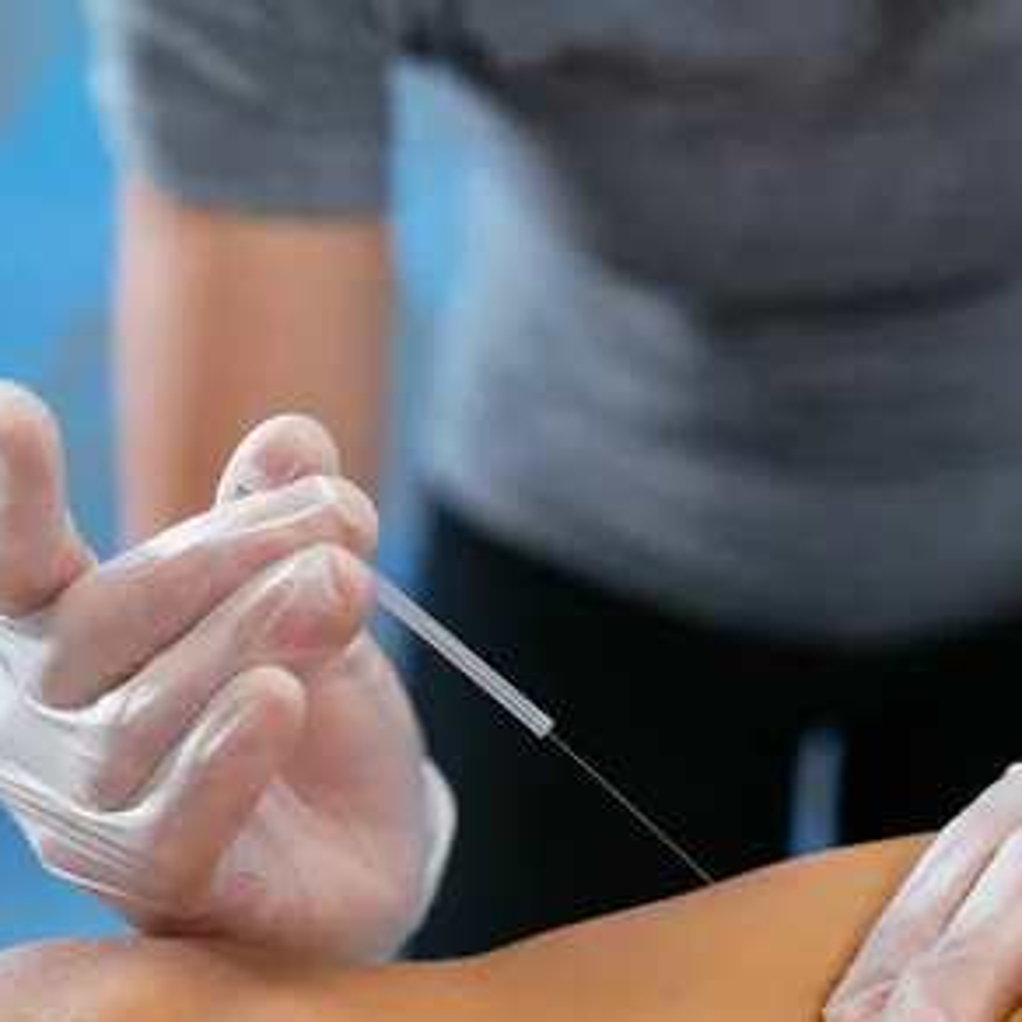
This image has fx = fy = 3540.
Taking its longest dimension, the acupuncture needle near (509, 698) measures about twelve centimetres.
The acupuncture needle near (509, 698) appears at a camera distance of ninety-seven centimetres.
